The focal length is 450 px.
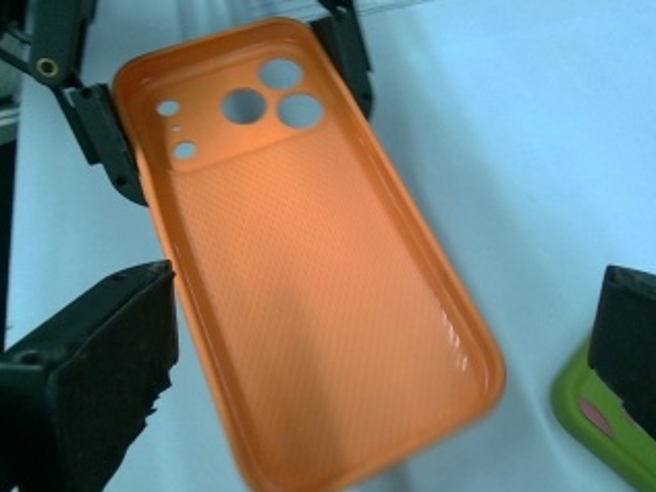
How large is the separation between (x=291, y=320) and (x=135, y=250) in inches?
3.95

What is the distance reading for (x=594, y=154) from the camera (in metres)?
0.237

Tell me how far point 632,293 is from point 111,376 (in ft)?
0.281

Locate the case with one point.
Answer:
(304,277)

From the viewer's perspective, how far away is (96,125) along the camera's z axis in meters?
0.162

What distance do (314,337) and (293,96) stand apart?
0.107 meters

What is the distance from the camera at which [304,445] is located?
0.481 feet

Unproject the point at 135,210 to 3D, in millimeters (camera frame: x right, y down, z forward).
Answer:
(-97, -18, 230)

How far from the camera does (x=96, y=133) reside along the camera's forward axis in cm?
16.3

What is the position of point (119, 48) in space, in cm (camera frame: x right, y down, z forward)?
(-12.9, -12.3, 28.1)

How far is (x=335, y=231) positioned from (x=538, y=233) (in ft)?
0.354

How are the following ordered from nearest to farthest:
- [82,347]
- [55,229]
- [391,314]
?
[82,347], [391,314], [55,229]

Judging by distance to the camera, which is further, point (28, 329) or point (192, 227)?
point (28, 329)

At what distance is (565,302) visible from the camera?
0.660 feet

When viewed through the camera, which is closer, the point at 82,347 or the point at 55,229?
the point at 82,347

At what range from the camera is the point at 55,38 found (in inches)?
5.60

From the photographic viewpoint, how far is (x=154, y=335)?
7.6 centimetres

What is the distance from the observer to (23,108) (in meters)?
0.264
